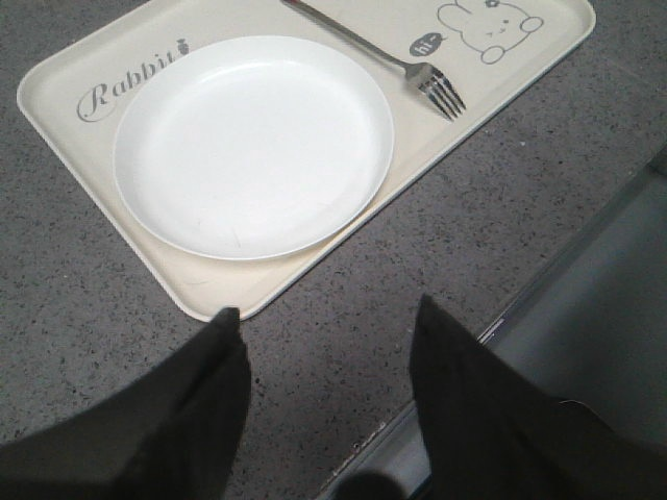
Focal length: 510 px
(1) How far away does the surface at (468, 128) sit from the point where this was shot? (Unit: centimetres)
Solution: 34.8 centimetres.
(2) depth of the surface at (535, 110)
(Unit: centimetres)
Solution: 36.2 centimetres.
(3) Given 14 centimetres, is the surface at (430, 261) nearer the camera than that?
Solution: No.
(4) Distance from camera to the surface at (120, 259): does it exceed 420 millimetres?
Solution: No.
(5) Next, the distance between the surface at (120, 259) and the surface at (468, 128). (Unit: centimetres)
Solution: 24.2 centimetres.
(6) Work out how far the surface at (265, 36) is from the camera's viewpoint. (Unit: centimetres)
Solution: 37.9 centimetres.
